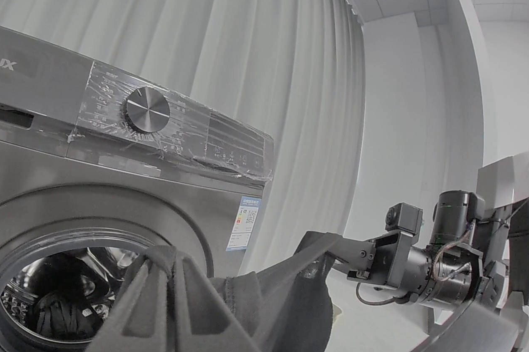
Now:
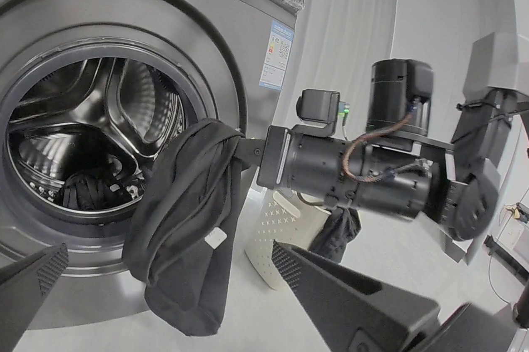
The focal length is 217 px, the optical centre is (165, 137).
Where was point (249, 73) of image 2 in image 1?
[217, 244]
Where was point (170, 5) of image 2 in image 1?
[153, 200]
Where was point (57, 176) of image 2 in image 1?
[28, 290]
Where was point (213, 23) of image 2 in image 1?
[189, 212]
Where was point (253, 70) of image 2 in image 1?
[221, 241]
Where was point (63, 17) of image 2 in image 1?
[61, 212]
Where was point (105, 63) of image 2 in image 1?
hidden
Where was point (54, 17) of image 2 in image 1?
[53, 212]
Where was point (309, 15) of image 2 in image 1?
[282, 135]
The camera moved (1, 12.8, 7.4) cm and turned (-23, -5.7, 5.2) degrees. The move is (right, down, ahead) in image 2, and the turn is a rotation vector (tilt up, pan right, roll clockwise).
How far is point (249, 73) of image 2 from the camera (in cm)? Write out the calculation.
Same point in image 1: (217, 244)
Lens distortion: too large to triangulate
Depth: about 32.1 cm
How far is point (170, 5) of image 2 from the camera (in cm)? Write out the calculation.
Same point in image 1: (153, 200)
Lens distortion: too large to triangulate
Depth: about 24.1 cm
